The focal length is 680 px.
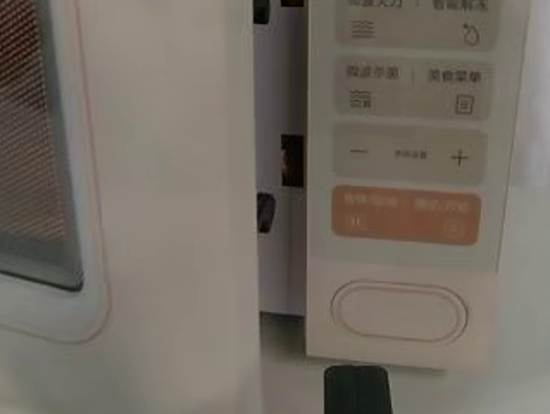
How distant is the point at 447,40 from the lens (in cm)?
23.8

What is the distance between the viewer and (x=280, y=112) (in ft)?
0.905

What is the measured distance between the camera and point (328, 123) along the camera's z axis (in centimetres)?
26.2

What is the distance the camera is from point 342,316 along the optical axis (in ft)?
0.985

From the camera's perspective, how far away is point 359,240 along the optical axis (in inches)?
11.08

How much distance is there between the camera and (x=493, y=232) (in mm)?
268

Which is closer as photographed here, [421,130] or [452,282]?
[421,130]

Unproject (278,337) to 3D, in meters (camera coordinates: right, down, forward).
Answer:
(0.002, 0.064, 0.346)

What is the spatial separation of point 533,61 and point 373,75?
1.168 ft

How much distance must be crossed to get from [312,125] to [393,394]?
12.7 cm

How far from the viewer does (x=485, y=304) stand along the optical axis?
284 mm

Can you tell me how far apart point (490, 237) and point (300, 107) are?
92 millimetres

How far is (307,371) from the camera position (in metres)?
0.325

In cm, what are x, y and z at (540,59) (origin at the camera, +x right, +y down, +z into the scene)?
(22.2, -12.3, 54.6)

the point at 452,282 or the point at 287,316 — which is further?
the point at 287,316

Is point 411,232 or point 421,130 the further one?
point 411,232

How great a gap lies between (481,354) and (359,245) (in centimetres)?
7.5

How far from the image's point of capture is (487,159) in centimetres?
25.4

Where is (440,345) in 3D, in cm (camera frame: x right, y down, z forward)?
(7.2, 6.0, 29.8)

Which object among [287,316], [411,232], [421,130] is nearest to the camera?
[421,130]

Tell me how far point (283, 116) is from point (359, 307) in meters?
0.089

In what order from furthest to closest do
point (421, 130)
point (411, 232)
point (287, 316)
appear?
point (287, 316) → point (411, 232) → point (421, 130)
